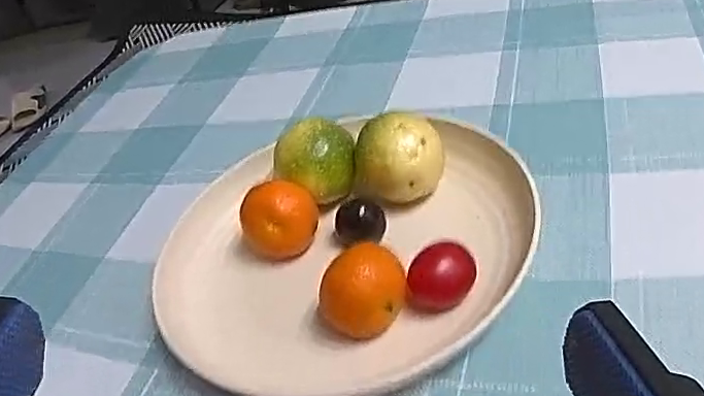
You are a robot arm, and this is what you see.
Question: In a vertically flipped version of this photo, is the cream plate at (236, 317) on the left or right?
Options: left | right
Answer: left

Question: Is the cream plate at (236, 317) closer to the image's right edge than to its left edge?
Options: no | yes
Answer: no

